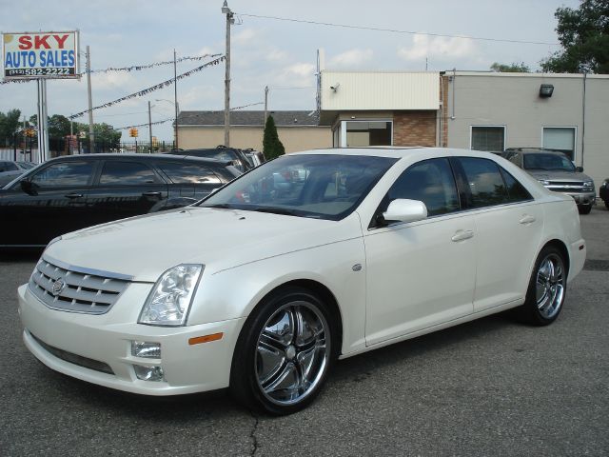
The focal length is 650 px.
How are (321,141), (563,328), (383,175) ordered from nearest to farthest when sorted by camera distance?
(383,175) < (563,328) < (321,141)

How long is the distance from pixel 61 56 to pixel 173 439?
27.6 m

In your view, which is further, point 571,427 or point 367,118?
point 367,118

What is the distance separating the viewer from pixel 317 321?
385 cm

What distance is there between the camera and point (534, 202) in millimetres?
5609

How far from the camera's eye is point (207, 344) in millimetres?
3289

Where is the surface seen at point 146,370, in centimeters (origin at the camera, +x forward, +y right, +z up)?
(330, -80, -72)

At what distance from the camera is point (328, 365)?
3.89m

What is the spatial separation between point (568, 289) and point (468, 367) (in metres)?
3.29

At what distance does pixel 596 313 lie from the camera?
20.4ft

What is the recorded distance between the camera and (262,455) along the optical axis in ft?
10.4

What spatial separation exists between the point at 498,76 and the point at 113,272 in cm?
2249

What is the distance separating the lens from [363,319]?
4062 millimetres

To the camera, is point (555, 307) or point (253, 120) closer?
point (555, 307)

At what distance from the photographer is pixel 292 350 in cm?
375

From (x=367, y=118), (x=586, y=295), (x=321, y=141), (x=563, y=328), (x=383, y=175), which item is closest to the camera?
(x=383, y=175)

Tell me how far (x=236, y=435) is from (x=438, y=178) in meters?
2.49

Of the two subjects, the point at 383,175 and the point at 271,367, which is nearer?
the point at 271,367

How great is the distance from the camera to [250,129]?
67.6m

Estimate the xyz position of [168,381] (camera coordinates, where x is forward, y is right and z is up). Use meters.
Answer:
(3.28, -0.68, -0.77)

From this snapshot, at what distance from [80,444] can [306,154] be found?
2809mm

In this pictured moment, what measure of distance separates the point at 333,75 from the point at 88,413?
794 inches

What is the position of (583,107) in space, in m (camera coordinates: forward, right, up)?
(23.84, 10.23, 4.45)
